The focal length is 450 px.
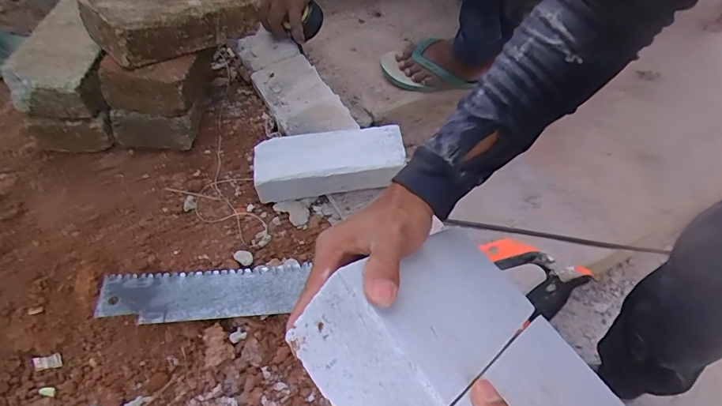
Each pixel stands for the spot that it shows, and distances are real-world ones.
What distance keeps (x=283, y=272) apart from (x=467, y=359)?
0.303 meters

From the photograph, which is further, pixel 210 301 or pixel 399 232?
pixel 210 301

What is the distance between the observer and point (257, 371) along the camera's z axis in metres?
0.502

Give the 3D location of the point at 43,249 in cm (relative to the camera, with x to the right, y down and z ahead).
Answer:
(-42.7, 6.2, 60.4)

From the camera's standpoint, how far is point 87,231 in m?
0.607

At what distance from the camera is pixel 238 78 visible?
788 millimetres

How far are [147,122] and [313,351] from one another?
1.501ft

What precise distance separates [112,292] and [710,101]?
1514mm

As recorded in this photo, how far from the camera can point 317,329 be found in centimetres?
29.3

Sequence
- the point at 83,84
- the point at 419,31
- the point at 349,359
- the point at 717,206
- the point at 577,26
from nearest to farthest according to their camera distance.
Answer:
1. the point at 349,359
2. the point at 577,26
3. the point at 717,206
4. the point at 83,84
5. the point at 419,31

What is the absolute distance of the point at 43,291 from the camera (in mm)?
601

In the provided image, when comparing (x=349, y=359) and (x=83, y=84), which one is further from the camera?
(x=83, y=84)

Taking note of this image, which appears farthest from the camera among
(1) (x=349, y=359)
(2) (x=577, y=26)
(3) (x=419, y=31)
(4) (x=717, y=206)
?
(3) (x=419, y=31)

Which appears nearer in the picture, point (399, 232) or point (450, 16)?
point (399, 232)

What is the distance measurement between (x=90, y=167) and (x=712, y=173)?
1124mm

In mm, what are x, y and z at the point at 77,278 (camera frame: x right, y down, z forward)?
(-378, 101, 600)

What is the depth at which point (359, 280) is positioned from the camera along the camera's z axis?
0.278 metres

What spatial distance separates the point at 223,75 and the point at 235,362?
502 mm

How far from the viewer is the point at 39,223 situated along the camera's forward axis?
61.8 centimetres

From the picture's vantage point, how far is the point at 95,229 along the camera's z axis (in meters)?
0.608

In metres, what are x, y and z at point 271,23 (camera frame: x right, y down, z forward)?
(-0.153, -0.307, 0.768)

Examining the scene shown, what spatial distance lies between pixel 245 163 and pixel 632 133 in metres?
0.915

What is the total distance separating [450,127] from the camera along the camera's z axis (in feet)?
1.165
